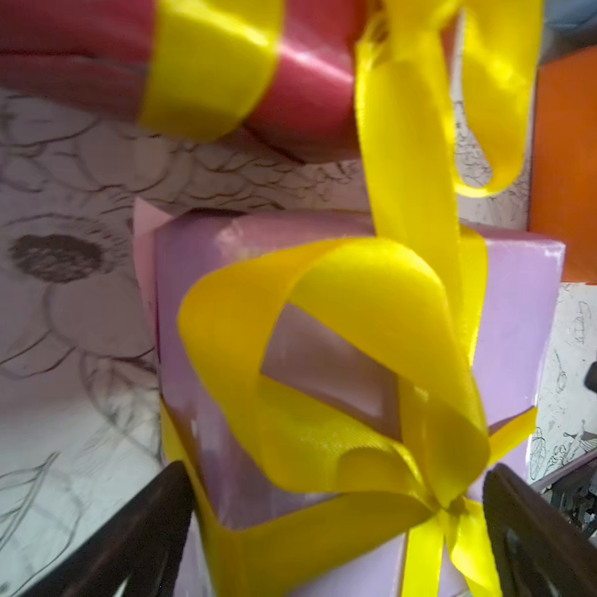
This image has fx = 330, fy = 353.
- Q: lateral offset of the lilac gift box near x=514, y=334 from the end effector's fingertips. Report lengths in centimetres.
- Probably 6.4 centimetres right.
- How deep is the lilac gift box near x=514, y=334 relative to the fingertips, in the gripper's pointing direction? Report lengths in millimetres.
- 42 millimetres in the pointing direction.
